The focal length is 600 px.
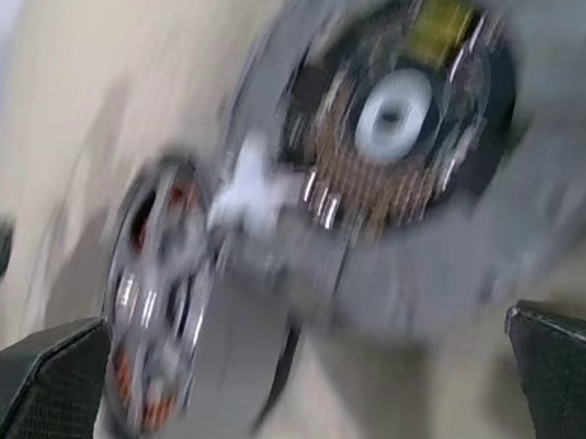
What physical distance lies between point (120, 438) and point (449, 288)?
10.8cm

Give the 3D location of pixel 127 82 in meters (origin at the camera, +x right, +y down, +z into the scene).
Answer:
(-0.088, -0.072, 0.318)

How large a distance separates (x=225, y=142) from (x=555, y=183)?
0.254ft

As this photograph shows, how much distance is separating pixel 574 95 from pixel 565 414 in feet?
0.153

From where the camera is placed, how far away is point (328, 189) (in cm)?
12.5

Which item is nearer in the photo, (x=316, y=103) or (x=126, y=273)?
(x=316, y=103)

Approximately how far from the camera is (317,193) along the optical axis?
126 mm

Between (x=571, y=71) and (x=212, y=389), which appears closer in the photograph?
(x=571, y=71)

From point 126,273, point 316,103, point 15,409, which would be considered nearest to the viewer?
point 15,409

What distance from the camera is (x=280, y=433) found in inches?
5.77

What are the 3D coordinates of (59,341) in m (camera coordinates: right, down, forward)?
(-0.033, 0.017, 0.081)

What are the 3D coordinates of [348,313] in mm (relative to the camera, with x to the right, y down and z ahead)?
(11, 18, 116)

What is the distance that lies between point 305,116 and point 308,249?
0.029 meters

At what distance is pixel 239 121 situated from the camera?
14.4 cm

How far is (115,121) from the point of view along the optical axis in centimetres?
32.1

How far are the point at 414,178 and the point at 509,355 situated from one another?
3.5 centimetres

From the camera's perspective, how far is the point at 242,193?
136 mm

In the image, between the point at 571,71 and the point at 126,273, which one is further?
the point at 126,273

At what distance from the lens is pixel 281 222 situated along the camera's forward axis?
0.425 feet

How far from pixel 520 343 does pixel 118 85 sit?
0.945ft

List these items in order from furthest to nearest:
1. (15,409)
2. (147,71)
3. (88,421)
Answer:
1. (147,71)
2. (88,421)
3. (15,409)

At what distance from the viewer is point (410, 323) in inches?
4.17

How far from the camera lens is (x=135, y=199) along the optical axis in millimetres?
197
